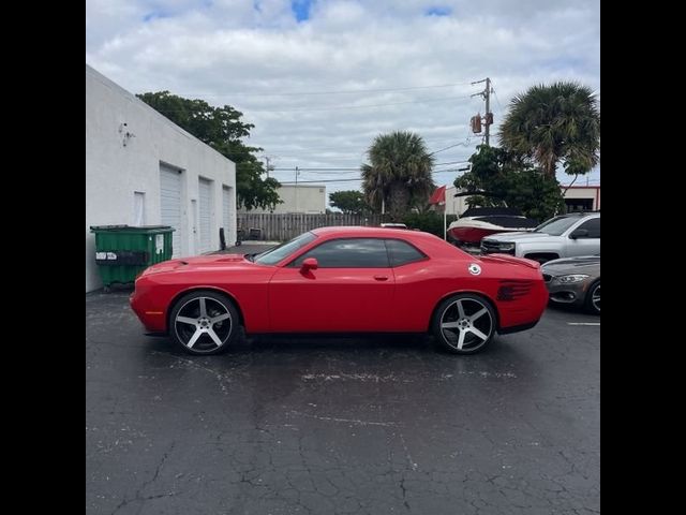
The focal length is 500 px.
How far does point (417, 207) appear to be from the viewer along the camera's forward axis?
26734 millimetres

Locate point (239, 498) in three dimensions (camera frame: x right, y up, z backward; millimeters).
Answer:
(-557, -1297, -2676)

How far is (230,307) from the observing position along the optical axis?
520 centimetres

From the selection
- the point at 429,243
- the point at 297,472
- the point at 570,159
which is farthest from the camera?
the point at 570,159

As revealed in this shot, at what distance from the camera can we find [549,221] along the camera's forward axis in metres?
12.1

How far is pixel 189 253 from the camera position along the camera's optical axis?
1641cm

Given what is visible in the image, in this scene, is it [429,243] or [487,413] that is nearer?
[487,413]

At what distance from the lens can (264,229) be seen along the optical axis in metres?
28.3

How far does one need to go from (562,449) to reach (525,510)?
86 centimetres

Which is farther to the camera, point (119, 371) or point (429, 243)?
point (429, 243)

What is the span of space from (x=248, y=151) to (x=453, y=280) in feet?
100

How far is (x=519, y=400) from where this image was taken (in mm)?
4180

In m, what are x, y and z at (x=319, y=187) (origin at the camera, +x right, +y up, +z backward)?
(-3.09, 9.41, -66.56)

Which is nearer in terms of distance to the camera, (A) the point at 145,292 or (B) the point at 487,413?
(B) the point at 487,413

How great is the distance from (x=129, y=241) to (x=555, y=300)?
7.60 metres

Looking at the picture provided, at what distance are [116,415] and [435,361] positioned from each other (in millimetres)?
3071

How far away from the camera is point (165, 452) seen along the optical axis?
319 centimetres

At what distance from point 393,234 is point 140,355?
3074 millimetres

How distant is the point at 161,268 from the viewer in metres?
5.59

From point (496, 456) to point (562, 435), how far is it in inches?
26.0

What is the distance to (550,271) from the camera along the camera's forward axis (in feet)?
27.3

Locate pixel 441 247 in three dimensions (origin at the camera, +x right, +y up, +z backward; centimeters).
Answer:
(113, 12, -571)

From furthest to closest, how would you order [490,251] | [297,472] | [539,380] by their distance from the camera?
1. [490,251]
2. [539,380]
3. [297,472]
